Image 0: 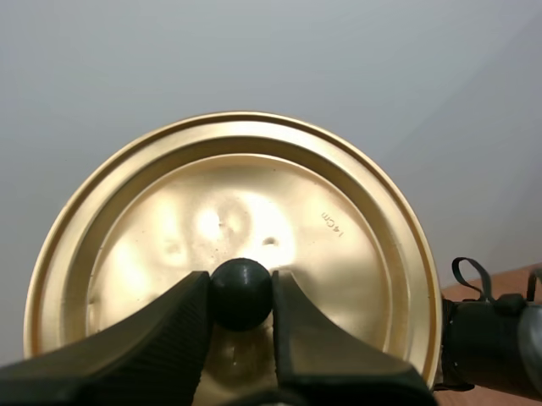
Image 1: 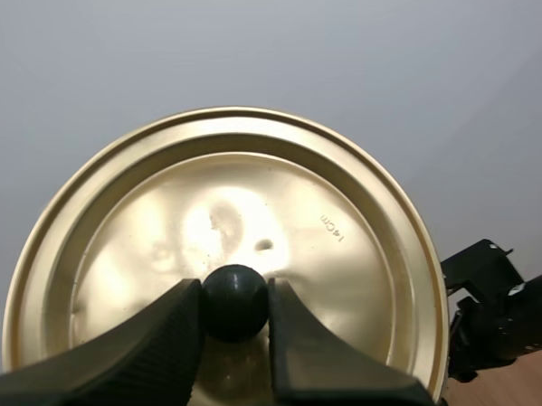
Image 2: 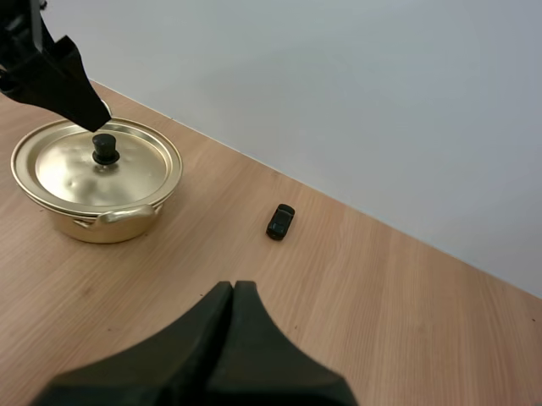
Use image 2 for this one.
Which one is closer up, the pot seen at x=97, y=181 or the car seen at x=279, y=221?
The pot.
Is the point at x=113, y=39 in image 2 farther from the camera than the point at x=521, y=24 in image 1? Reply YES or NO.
YES.
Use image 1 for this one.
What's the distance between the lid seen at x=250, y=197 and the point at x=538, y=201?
0.585m.
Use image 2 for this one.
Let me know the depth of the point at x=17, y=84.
0.214m.
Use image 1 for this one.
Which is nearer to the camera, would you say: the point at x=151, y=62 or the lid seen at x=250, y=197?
The lid seen at x=250, y=197.
